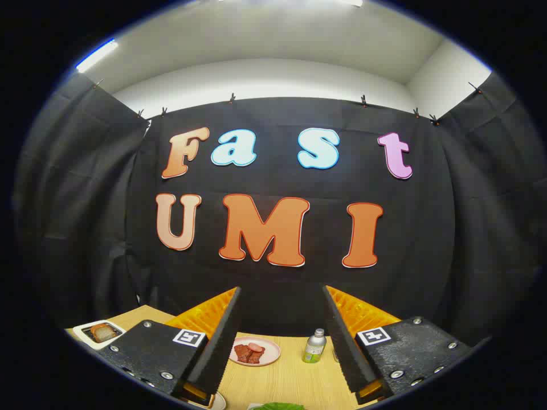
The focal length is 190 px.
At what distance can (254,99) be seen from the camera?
0.917 metres

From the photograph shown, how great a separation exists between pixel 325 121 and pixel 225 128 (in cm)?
51.3

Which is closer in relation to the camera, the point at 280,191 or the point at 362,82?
the point at 280,191

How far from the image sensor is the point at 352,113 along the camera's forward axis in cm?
80.7

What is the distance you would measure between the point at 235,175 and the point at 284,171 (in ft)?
0.716

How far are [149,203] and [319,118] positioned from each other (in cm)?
106.1

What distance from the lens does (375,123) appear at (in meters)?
0.779

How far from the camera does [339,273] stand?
2.185 feet

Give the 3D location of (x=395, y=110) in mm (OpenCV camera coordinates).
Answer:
(703, -655, 784)

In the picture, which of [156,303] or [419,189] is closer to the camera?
[419,189]

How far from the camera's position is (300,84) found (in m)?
0.978

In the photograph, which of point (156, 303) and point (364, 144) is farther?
point (156, 303)

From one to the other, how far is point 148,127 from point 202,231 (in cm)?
108.7

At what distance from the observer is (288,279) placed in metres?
0.690

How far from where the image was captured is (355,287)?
25.33 inches

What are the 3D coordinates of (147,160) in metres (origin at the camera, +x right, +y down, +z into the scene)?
(-0.815, -0.338, 0.973)

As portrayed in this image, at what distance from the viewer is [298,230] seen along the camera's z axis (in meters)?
0.718
